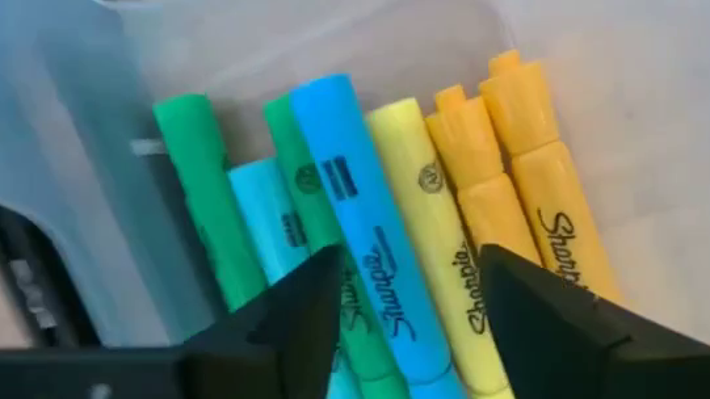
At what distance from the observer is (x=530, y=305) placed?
0.252ft

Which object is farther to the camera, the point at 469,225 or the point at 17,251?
the point at 17,251

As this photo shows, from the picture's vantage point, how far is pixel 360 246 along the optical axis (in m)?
0.117

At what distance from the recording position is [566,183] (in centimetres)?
12.0

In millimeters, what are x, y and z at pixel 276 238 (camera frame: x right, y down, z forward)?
(-24, 12, 132)

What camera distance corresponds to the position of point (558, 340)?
0.223 ft

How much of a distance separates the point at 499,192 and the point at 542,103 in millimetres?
28

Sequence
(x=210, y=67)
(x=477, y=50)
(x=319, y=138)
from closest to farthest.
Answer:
1. (x=319, y=138)
2. (x=477, y=50)
3. (x=210, y=67)

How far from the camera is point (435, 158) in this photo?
12.5 centimetres

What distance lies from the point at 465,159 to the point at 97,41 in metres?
0.135

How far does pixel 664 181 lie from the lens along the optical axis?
0.427 feet

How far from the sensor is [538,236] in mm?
126

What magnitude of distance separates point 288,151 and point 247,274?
0.141 ft

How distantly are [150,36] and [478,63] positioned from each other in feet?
0.391

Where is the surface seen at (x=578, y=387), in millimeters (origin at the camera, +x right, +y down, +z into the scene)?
(34, 29, 63)

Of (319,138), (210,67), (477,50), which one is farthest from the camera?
(210,67)

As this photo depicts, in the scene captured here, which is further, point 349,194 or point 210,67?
point 210,67

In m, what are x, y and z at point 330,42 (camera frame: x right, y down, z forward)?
(-0.008, -0.054, 0.146)

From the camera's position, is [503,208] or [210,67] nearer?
[503,208]

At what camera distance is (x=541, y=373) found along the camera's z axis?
2.93 inches

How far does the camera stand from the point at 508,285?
86 millimetres

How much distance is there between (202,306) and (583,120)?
0.479 ft

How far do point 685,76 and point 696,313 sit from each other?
0.253ft
